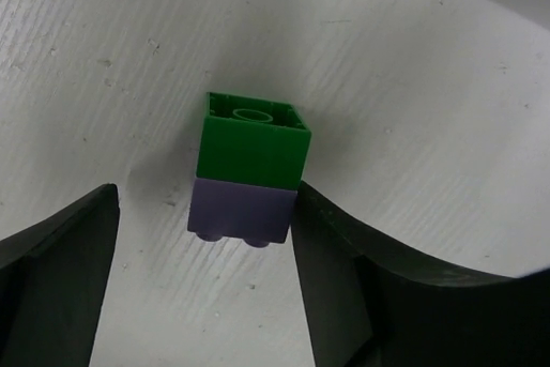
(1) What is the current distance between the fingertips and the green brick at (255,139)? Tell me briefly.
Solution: 3.6 cm, roughly.
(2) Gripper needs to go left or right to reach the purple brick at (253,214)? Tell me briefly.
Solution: Right, I think.
